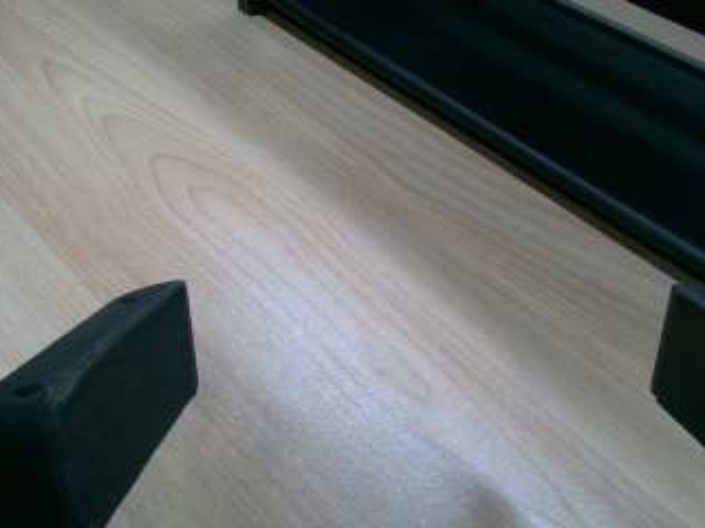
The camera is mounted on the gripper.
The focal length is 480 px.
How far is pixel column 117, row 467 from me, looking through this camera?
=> approximately 70 mm
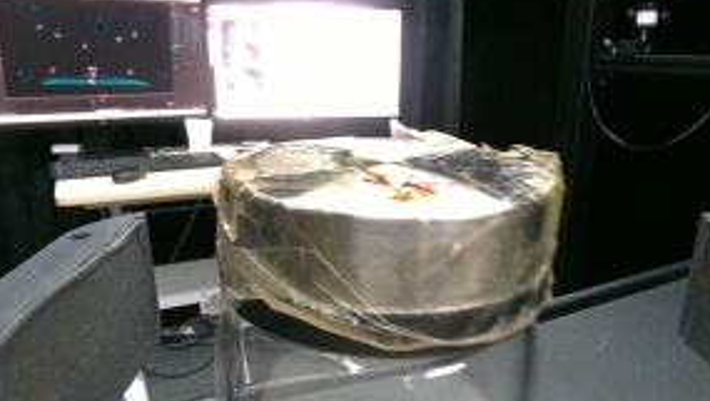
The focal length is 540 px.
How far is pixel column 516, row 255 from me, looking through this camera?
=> approximately 69 mm
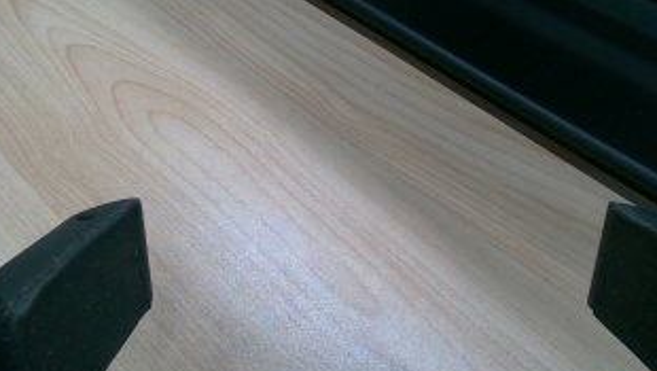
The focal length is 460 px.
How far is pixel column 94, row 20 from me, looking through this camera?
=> approximately 274 mm
